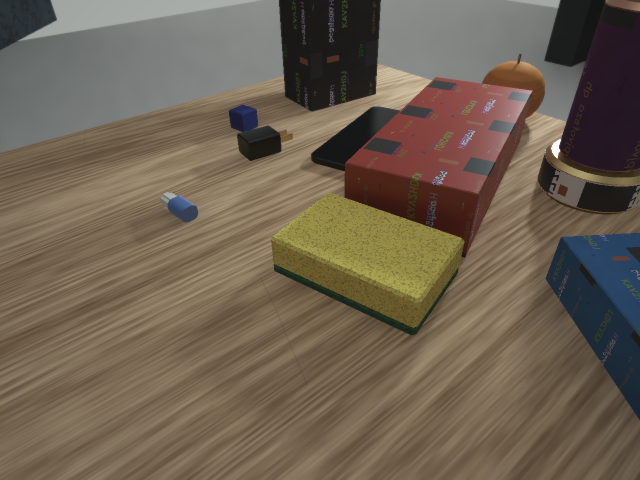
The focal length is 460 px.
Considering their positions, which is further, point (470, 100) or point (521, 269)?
point (470, 100)

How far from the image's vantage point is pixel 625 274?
10.59 inches

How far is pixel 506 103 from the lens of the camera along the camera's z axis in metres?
0.436

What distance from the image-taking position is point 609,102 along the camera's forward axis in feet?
1.110

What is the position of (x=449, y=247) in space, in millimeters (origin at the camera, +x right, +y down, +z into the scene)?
(86, 5, 304)

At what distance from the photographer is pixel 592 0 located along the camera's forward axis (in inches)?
108.35

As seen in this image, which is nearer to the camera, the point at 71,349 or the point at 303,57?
the point at 71,349

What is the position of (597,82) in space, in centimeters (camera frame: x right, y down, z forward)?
(20.6, -11.7, 34.1)

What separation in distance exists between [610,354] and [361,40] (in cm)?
44.8

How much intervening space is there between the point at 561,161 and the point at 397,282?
211 mm

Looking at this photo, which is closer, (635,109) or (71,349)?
(71,349)

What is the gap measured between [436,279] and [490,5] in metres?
5.145

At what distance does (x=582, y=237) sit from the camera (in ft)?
0.978

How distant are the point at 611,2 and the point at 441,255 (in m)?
0.217

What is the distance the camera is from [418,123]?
0.403 metres

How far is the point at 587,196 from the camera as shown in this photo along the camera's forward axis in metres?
0.376

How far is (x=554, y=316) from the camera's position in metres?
0.295
